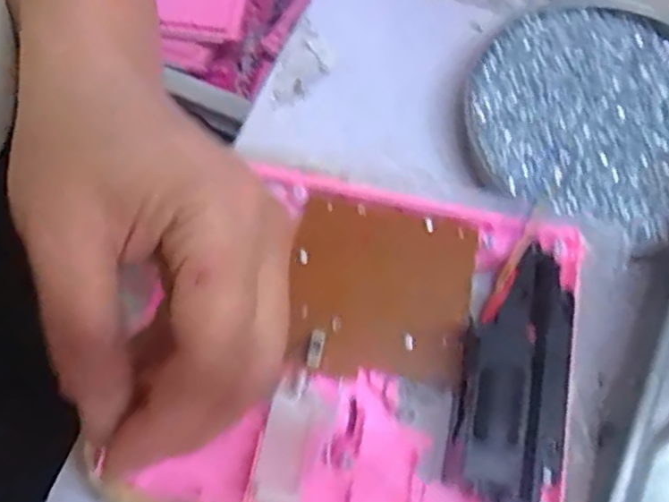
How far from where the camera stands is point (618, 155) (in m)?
0.33

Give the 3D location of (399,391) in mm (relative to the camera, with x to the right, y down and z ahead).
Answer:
(25, 54, 273)

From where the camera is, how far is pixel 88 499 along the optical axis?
28.1 centimetres

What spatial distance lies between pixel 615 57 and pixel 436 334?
17.9 cm

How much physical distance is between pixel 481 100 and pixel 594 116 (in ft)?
0.18

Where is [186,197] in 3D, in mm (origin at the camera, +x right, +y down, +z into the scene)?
(-40, -14, 186)

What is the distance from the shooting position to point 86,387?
18.7cm

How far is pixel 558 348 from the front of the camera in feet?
0.86

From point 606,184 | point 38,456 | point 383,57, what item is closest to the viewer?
point 606,184

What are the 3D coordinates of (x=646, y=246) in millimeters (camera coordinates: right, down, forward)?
(137, -2, 308)

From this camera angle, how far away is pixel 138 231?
0.19m

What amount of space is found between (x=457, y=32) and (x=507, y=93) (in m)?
0.05

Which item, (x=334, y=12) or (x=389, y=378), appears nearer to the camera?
(x=389, y=378)

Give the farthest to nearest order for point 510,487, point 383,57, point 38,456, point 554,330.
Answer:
point 38,456
point 383,57
point 554,330
point 510,487

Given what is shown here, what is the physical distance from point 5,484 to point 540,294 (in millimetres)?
324

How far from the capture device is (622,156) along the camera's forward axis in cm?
33.3

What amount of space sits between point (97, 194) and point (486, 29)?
259 millimetres

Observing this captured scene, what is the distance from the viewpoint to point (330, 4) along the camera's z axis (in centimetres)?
38.3

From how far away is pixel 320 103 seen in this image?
0.36 metres

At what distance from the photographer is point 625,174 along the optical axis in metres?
0.33

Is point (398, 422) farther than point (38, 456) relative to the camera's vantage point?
No

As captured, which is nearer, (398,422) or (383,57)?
(398,422)
